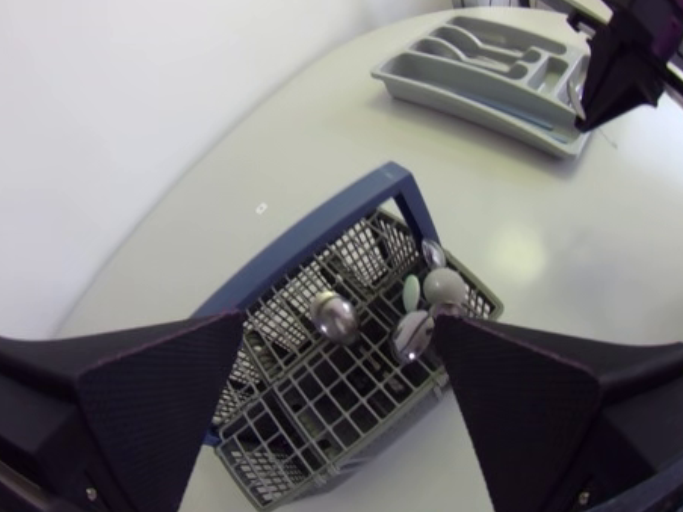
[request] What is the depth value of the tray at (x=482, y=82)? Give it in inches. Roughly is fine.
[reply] About 18 in
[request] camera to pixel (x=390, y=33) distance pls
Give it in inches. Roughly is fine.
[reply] About 28 in
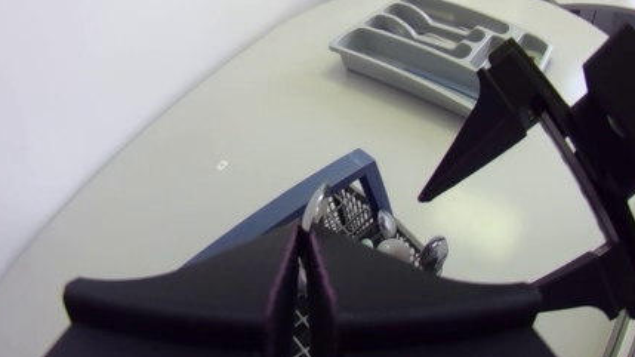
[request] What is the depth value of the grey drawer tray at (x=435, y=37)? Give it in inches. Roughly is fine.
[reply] About 24 in
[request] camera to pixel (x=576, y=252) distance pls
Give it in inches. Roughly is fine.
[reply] About 12 in
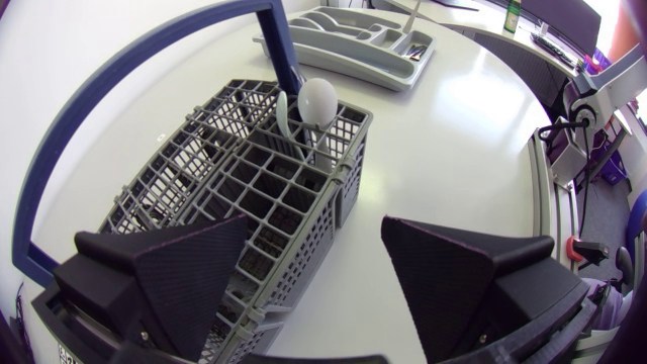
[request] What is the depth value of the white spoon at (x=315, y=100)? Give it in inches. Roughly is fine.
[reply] About 6 in
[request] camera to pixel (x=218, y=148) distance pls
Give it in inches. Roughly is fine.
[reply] About 6 in
